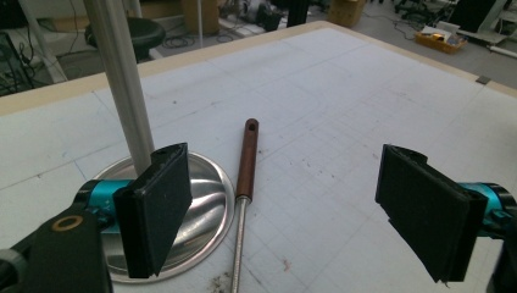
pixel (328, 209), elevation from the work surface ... 0.000 metres
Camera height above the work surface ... 0.219 metres
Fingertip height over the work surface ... 0.138 metres
